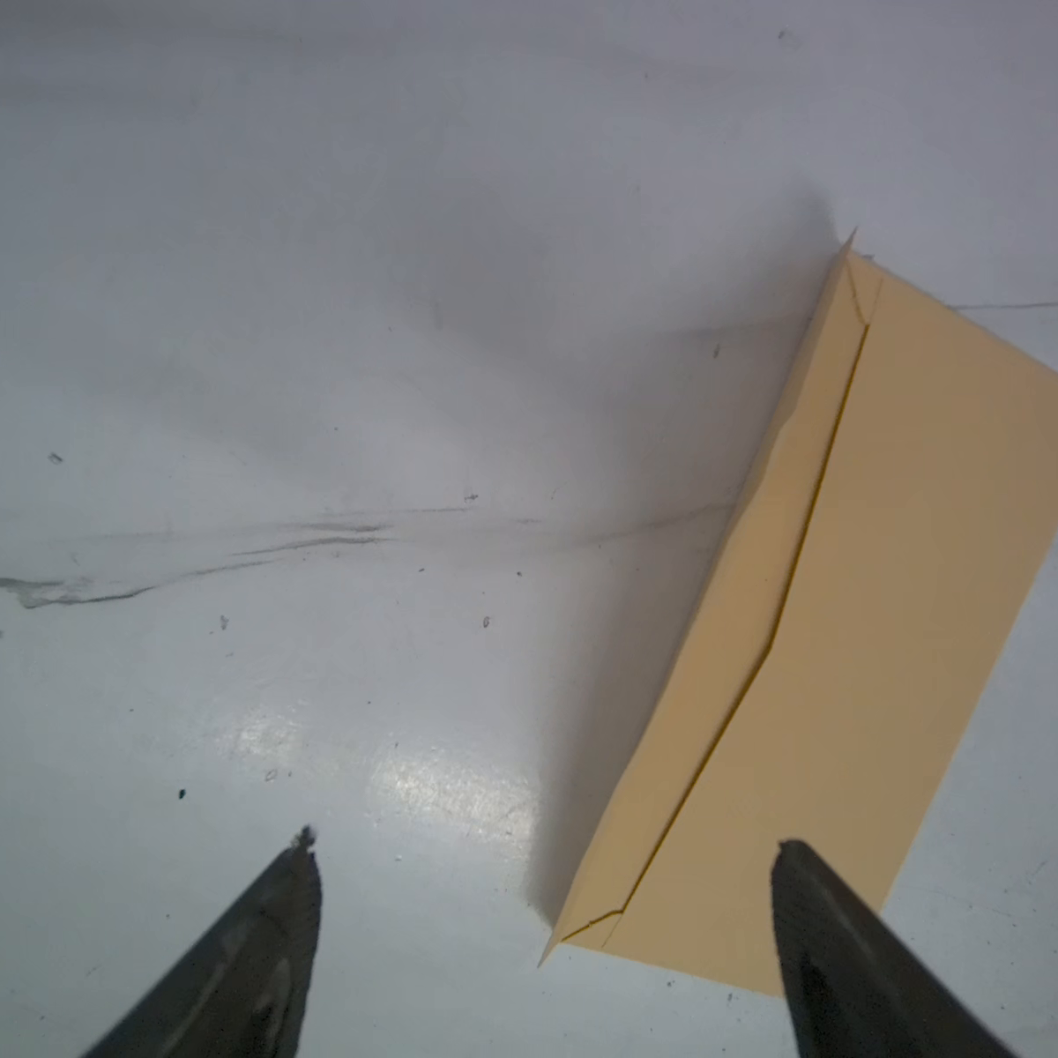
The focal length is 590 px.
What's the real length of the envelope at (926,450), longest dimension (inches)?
9 inches
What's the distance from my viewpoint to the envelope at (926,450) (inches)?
8 inches
